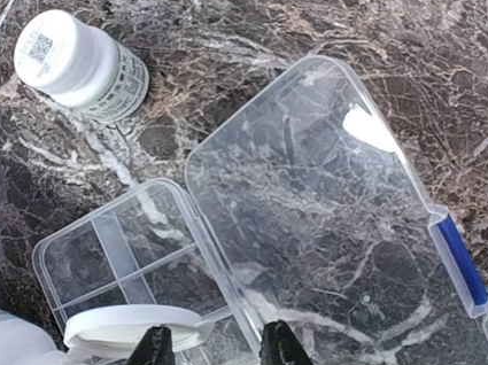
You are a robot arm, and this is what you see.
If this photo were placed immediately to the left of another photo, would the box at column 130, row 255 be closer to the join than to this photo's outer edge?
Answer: no
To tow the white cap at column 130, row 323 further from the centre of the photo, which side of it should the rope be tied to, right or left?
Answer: left
